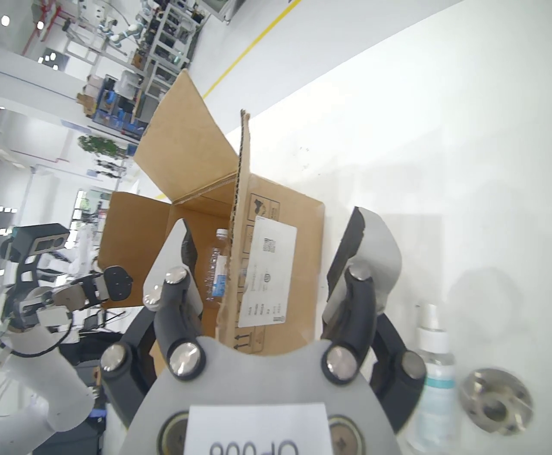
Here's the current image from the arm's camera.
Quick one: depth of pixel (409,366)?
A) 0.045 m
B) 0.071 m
B)

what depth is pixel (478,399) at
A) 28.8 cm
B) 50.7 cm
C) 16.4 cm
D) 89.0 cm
C)

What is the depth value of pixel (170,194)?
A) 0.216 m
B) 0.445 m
B)

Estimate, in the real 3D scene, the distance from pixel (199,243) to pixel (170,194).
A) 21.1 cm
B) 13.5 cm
B)

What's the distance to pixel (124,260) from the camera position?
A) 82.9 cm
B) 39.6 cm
B)

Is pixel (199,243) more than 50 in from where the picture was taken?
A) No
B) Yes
A)

